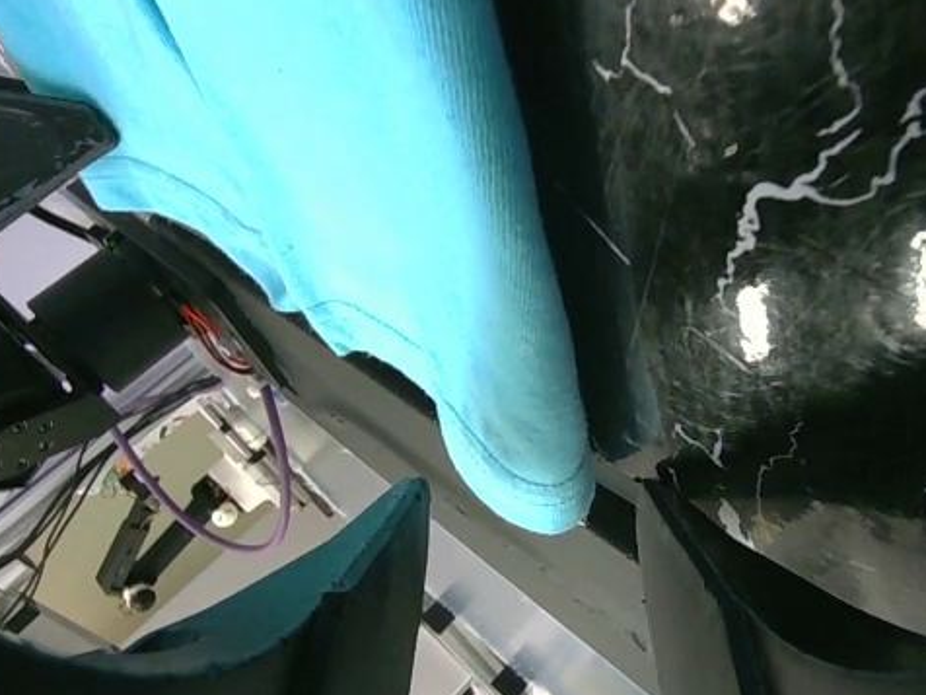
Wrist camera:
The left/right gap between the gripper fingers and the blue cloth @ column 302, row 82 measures 0.036 meters left.
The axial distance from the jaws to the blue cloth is 0.036 meters.
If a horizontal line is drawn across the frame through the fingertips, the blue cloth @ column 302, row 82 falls above it.
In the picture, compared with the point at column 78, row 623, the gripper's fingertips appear higher.
